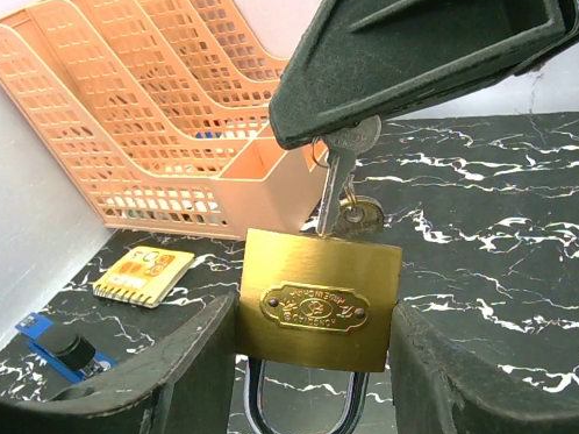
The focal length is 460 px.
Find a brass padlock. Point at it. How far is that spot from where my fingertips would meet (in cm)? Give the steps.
Where the fingertips would meet: pixel (312, 312), depth ≈ 14.9 cm
Brass padlock: pixel (317, 303), depth ≈ 13.5 cm
Forward = object depth − fingertip depth = 13.5 − 14.9 = -1.4 cm
Right of the fingertips ≈ 0.2 cm
Down from the fingertips ≈ -0.5 cm
Distance = √(forward² + right² + down²) = √((-1.4)² + 0.2² + (-0.5)²) = 1.5 cm
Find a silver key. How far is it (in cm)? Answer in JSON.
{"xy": [345, 143], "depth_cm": 14.0}
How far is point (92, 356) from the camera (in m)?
0.407
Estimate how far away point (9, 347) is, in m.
0.512
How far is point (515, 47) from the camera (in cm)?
11.8
